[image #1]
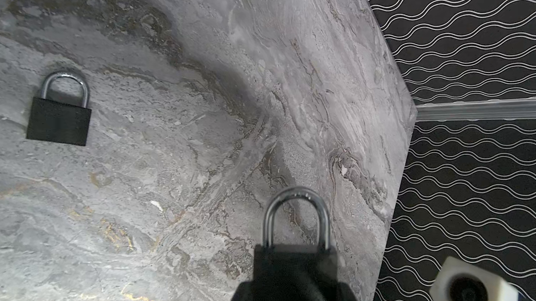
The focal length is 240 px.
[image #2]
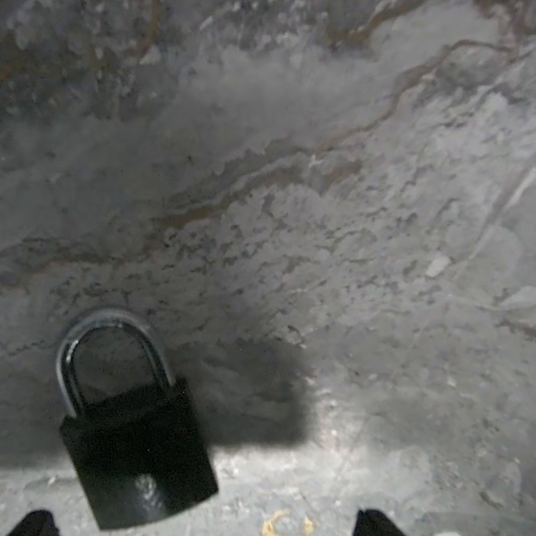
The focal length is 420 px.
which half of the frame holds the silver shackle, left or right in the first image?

Left

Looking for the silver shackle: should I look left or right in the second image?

Left

